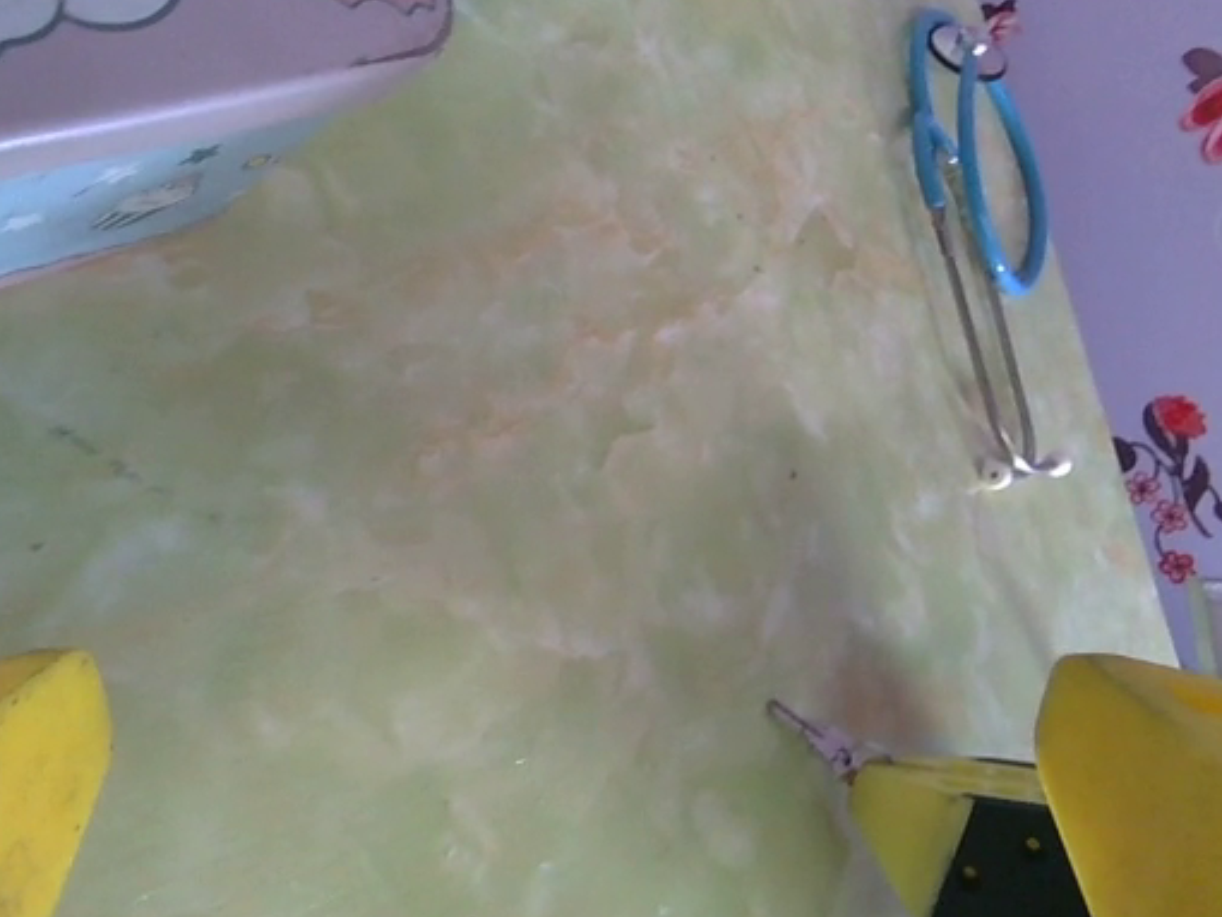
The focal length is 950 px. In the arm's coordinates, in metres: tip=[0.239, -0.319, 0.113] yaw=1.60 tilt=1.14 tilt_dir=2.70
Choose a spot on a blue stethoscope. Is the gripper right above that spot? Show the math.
Blue stethoscope: at (947, 157)
Where the gripper would land: (167, 691)
Gap right in the image ~ 0.328 m
Gap up in the image ~ 0.269 m
Image right, in the arm's axes = (cos(yaw), sin(yaw)) = (cos(1.60), sin(1.60)) = (-0.029, 1.000)
Image up, in the arm's axes = (-sin(yaw), cos(yaw)) = (-1.000, -0.029)
Move = gap right * image right + gap up * image up = 0.328 * (-0.029, 1.000) + 0.269 * (-1.000, -0.029) = (-0.279, 0.320) m
New position = tip + move = (0.239, -0.319) + (-0.279, 0.320) = (-0.040, 0.001) m
Length of the move = sqrt((-0.279)**2 + 0.320**2) = 0.425 m
Lined up (within 0.02 m)? 0.425 >= 0.02, so no
